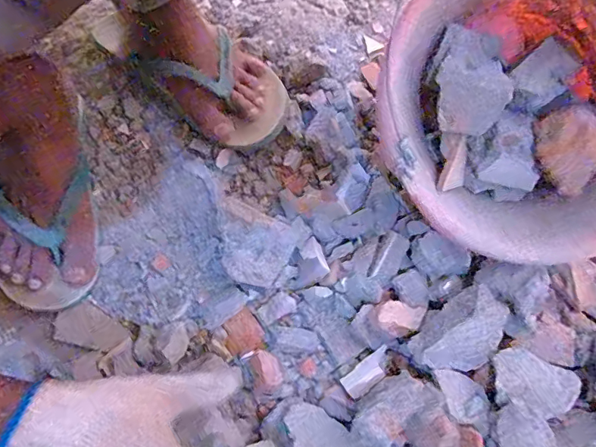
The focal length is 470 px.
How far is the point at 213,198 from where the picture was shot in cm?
53.5

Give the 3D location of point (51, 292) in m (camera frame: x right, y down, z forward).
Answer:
(-0.248, 0.069, 0.485)

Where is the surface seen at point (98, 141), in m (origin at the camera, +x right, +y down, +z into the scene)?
(-0.232, -0.096, 0.558)

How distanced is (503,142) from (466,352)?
187mm

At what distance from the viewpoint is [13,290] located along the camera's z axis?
48.3 cm

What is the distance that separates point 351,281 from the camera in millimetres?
471

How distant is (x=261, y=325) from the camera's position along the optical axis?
477 millimetres

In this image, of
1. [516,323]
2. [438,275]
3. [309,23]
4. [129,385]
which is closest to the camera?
[129,385]

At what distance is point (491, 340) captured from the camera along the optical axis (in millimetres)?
398

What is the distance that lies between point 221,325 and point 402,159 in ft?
0.805

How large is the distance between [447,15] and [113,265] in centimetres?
41.2

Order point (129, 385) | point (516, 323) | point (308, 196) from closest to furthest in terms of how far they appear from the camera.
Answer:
point (129, 385) → point (516, 323) → point (308, 196)

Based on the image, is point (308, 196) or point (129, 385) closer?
point (129, 385)

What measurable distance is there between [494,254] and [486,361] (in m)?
0.092

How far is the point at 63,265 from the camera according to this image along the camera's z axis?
1.625 ft

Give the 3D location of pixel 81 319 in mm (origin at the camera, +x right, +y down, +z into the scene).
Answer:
(-225, 100, 501)

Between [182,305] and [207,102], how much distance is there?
224 mm

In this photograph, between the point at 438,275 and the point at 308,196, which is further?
the point at 308,196

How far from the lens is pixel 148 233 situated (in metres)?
0.527

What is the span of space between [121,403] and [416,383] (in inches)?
9.09

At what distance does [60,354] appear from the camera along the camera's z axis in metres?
0.490

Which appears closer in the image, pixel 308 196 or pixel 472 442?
pixel 472 442

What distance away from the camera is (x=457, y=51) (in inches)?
16.03
